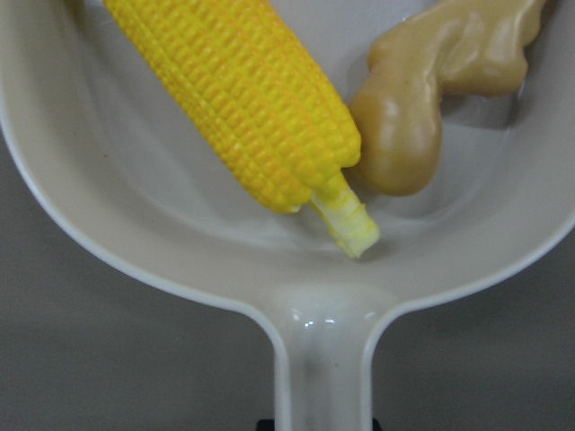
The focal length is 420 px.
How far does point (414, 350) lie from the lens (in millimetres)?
204

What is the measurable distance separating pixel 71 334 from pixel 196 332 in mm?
58

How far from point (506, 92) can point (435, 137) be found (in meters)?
0.039

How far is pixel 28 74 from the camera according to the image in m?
0.150

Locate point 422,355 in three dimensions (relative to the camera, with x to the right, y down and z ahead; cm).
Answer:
(6.6, 6.7, 20.5)

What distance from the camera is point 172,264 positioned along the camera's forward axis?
0.149m

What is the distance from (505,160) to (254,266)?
12.2 cm

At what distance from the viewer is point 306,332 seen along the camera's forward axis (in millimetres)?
149

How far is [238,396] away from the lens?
0.203m

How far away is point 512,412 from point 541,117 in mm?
146

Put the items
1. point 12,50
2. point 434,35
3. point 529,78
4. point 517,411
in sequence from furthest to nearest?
1. point 517,411
2. point 529,78
3. point 434,35
4. point 12,50

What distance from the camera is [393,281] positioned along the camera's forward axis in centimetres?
16.1

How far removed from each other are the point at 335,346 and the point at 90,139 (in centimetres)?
13.0

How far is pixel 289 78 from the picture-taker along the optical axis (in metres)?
0.152

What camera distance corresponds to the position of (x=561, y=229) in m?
0.147

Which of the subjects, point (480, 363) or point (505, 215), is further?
point (480, 363)

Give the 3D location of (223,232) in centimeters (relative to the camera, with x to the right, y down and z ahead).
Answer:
(-2.9, 0.6, 18.7)

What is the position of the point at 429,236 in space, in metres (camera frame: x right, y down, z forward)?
(0.063, 0.008, 0.185)

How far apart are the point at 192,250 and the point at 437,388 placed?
139 mm

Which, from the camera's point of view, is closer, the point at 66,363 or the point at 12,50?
the point at 12,50

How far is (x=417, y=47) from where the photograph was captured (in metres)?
0.165

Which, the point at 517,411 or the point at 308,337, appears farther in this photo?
the point at 517,411

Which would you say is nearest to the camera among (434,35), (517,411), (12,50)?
(12,50)
